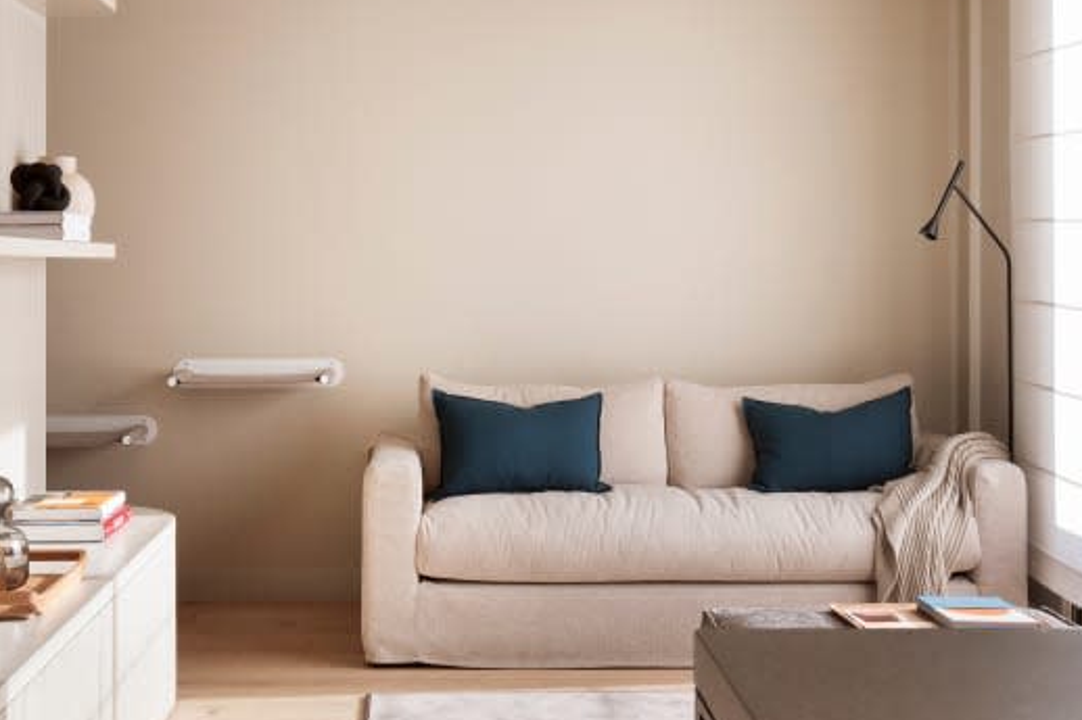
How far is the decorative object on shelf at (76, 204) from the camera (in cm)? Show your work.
Endpoints: (68, 155), (83, 241)
Real span ≈ 24.3 cm
Span in the image = √((83 - 68)² + (241 - 155)²) = 87 px
Focal length ≈ 1370 px
Depth = focal length × real span / span in the image = 1370 × 24.3 / 87 = 382.7 cm
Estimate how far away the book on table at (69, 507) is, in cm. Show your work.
Endpoints: (13, 509), (126, 505)
Real span ≈ 28.6 cm
Span in the image = √((126 - 13)² + (509 - 505)²) = 113 px
Depth = focal length × real span / span in the image = 1370 × 28.6 / 113 = 346.7 cm
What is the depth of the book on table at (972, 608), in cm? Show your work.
Endpoints: (918, 610), (1036, 612)
Real span ≈ 28.0 cm
Span in the image = √((1036 - 918)² + (612 - 610)²) = 118 px
Depth = focal length × real span / span in the image = 1370 × 28.0 / 118 = 325.1 cm
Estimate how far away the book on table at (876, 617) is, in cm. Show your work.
Endpoints: (833, 616), (926, 616)
Real span ≈ 22.8 cm
Span in the image = 926 - 833 = 93 px
Depth = focal length × real span / span in the image = 1370 × 22.8 / 93 = 335.9 cm
